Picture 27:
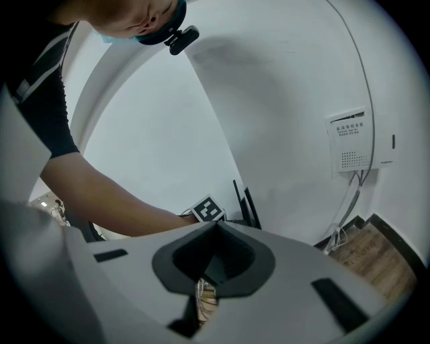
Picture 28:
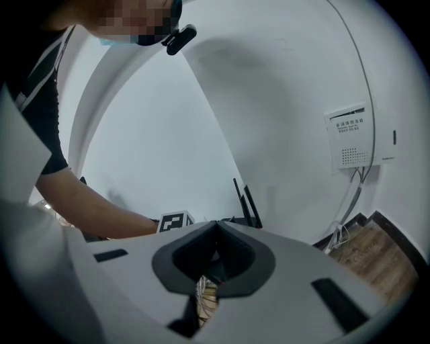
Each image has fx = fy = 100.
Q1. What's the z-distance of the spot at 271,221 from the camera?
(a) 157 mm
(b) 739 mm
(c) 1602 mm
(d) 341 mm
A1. d

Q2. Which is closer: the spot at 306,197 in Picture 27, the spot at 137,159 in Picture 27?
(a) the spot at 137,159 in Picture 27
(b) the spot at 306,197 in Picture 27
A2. b

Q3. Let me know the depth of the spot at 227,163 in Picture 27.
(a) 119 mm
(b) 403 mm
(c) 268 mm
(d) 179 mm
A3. b

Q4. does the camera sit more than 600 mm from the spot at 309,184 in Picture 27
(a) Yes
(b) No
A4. b

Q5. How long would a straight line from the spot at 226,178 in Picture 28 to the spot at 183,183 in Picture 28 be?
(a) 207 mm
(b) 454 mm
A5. a

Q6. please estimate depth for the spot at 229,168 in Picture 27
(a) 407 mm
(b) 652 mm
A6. a

